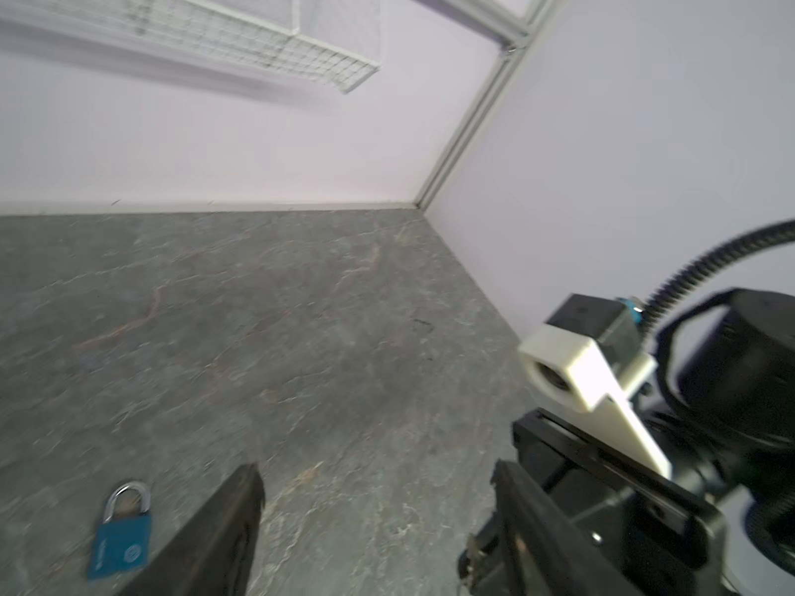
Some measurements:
### Which side would I find the padlock at pixel (119, 553) on relative to my fingers, left or right?
Left.

### What's the camera's distance to the padlock at pixel (119, 553)? Measure in centimeters.
26.8 cm.

